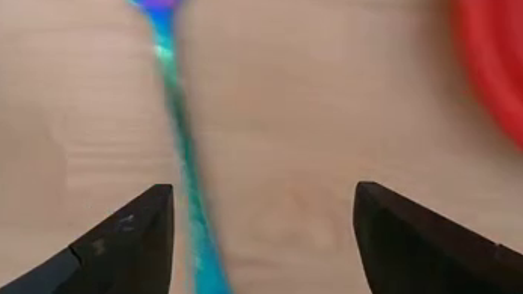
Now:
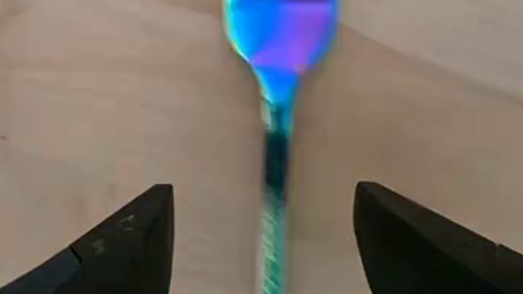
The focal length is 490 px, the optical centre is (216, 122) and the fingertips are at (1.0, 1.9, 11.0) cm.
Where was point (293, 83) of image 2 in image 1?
[169, 16]
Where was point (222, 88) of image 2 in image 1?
[125, 32]
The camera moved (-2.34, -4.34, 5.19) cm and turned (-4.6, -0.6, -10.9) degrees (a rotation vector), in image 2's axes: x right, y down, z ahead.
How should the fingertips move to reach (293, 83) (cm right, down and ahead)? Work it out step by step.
Same point in image 1: (169, 16)
Lens distortion: small
Without the rotation = (169, 16) rotated by (4.6, 0.6, 10.9) degrees = (198, -32)
Disparity in y = -32 − 83 = -115 px
Pixels from centre = -32 − 122 = -154 px
Depth = (focal length × move down − pixels from centre × move ahead) / disparity = (490 × (-4.34) − (-154) × 5.19) / (-115) = (-2126.6 − (-799.26)) / (-115) = -1327.34 / (-115) = 11.5 cm
Right of the camera = (x − centre x) × depth / focal length = (293 − 216) × 11.5 / 490 = 1.8 cm
Down from the camera = (y − centre y) × depth / focal length = (83 − 122) × 11.5 / 490 = -0.9 cm
From the fingertips = (right, down, depth) − fingertips = (1.8, -0.9, 11.5) − (1.0, 1.9, 11.0) = (0.8, -2.8, 0.5) cm
Is that point where the fingertips would close? no
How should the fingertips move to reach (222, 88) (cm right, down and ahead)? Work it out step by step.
Same point in image 1: (125, 32)
Lens distortion: small
Without the rotation = (125, 32) rotated by (4.6, 0.6, 10.9) degrees = (151, -24)
Disparity in y = -24 − 88 = -112 px
Pixels from centre = -24 − 122 = -146 px
Depth = (focal length × move down − pixels from centre × move ahead) / disparity = (490 × (-4.34) − (-146) × 5.19) / (-112) = (-2126.6 − (-757.74)) / (-112) = -1368.86 / (-112) = 12.2 cm
Right of the camera = (x − centre x) × depth / focal length = (222 − 216) × 12.2 / 490 = 0.1 cm
Down from the camera = (y − centre y) × depth / focal length = (88 − 122) × 12.2 / 490 = -0.8 cm
From the fingertips = (right, down, depth) − fingertips = (0.1, -0.8, 12.2) − (1.0, 1.9, 11.0) = (-0.9, -2.7, 1.2) cm
Is that point where the fingertips would close? no
